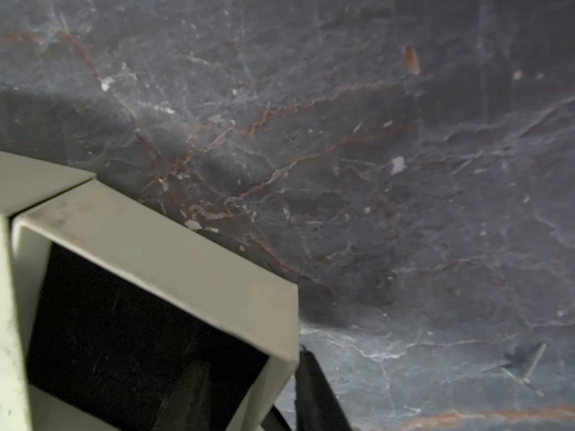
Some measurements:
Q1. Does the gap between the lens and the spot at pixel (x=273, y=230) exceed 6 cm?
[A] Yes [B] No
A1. A

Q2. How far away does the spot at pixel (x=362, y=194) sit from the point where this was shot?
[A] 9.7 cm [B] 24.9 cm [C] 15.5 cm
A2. A

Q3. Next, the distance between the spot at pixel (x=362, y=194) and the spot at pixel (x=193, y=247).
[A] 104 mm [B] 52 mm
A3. B

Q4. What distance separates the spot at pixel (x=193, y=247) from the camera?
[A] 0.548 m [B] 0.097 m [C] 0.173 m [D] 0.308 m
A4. B

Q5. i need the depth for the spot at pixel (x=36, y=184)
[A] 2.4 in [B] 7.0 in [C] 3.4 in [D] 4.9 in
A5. C

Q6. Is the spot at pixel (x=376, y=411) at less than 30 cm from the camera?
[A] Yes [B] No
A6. A

